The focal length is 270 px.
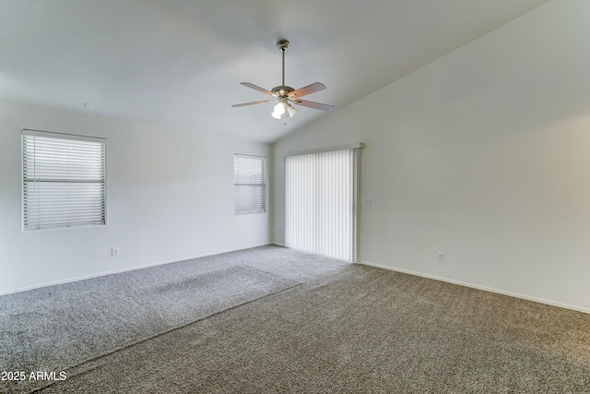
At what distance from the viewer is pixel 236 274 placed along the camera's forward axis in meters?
4.39

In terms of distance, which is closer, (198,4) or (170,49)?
(198,4)

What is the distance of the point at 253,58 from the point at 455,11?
7.82 feet

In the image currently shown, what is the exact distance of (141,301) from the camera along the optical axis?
3.35 m

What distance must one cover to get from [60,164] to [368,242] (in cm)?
506

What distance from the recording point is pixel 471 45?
3701mm

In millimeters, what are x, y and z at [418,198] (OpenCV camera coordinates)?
(1963, 29, 4289)

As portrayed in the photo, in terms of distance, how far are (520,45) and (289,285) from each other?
4.30m

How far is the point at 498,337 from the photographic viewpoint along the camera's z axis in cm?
252

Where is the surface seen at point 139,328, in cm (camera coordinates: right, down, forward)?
(-154, 130, 269)

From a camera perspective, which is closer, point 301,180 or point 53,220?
point 53,220

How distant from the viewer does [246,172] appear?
634 cm

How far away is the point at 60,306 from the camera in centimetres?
318

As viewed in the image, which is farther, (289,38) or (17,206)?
(17,206)

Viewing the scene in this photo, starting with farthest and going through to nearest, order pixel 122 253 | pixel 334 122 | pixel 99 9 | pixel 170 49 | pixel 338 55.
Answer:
pixel 334 122 > pixel 122 253 > pixel 338 55 > pixel 170 49 > pixel 99 9

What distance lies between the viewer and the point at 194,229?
214 inches

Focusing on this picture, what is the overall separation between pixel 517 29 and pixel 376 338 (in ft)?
13.3

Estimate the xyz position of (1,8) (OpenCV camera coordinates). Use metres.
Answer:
(-2.39, -1.53, 2.20)

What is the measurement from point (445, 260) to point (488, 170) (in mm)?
1415

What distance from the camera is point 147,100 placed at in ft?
13.0

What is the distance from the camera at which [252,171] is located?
21.2ft

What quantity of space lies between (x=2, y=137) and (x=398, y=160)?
5629 millimetres

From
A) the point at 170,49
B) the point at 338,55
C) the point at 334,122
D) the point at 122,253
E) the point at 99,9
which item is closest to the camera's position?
the point at 99,9
